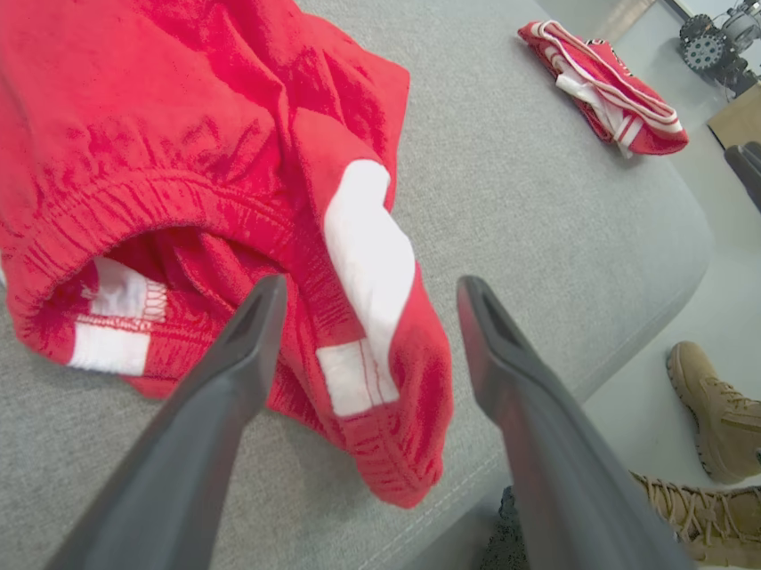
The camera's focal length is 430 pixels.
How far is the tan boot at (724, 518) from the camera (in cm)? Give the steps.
Real span ~ 9.4 cm
Opposite edges: (721, 565), (727, 491)
Apparent span = sqrt((727 - 721)**2 + (565 - 491)**2) = 74 px
Distance = focal length * real span / apparent span = 430 * 9.4 / 74 = 54.6 cm
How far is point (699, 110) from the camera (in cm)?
200.8
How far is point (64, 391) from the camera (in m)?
0.137
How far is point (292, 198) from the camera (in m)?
0.170
